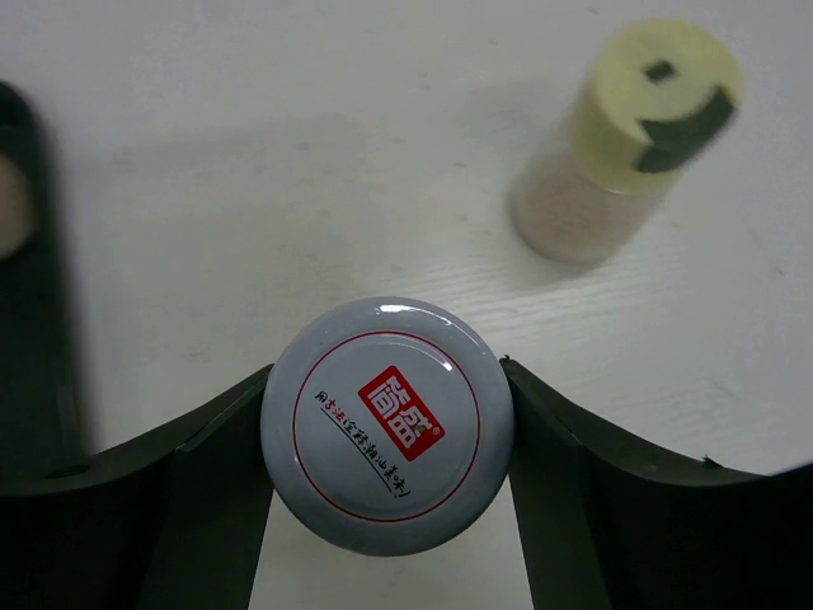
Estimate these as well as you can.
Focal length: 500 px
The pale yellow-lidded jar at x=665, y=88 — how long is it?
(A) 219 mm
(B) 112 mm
(B) 112 mm
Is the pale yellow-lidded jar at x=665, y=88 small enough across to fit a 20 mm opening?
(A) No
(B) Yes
(A) No
